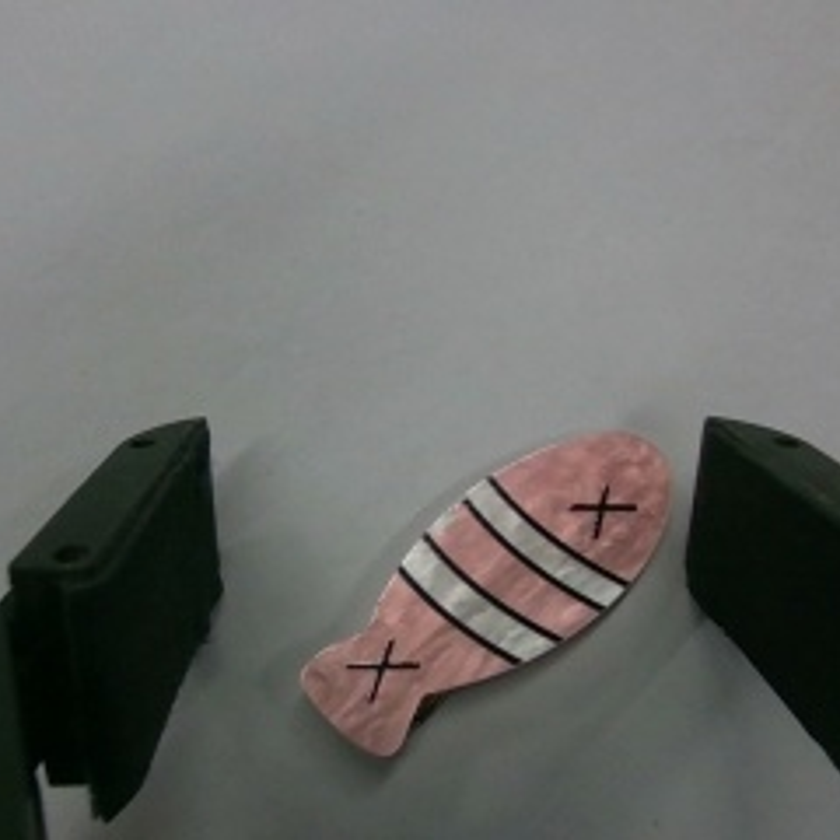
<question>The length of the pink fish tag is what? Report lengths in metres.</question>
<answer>0.059</answer>
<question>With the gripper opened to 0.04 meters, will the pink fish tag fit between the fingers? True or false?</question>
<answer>true</answer>
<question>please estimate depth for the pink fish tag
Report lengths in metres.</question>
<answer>0.103</answer>
